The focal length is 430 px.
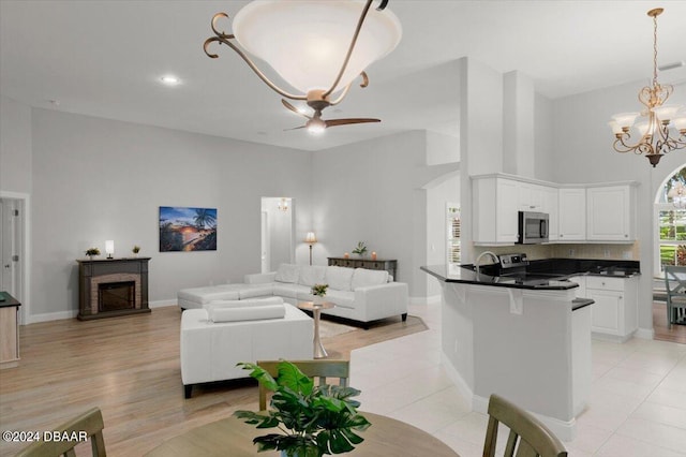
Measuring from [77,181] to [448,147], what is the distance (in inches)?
276

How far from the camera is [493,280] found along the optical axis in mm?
3500

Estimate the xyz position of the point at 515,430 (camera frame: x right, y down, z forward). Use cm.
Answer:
(56, 66, 139)

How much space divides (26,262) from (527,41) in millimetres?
7692

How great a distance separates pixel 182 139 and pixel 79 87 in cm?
267

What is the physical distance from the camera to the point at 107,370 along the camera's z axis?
181 inches

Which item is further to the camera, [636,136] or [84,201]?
[84,201]

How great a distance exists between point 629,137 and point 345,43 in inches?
230

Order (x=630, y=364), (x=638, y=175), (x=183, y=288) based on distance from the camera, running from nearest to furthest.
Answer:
(x=630, y=364)
(x=638, y=175)
(x=183, y=288)

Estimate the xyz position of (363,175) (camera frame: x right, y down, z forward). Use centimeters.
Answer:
(46, -118, 949)

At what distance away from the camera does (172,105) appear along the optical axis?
6770 millimetres

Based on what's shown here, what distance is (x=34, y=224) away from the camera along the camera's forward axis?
22.6 ft

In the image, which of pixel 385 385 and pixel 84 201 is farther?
pixel 84 201

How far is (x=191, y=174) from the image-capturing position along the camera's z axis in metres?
8.65

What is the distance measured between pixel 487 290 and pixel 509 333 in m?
0.37

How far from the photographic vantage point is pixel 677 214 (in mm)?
7707

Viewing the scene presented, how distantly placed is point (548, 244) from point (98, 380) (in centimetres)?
588

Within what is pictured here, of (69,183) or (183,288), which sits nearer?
(69,183)

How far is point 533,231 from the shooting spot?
5223 millimetres

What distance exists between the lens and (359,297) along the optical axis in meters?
6.44

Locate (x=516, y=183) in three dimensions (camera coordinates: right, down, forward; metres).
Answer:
(2.03, -0.52, 5.00)

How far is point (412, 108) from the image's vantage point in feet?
22.7

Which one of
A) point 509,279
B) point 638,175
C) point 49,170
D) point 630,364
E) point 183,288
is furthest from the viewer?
point 183,288
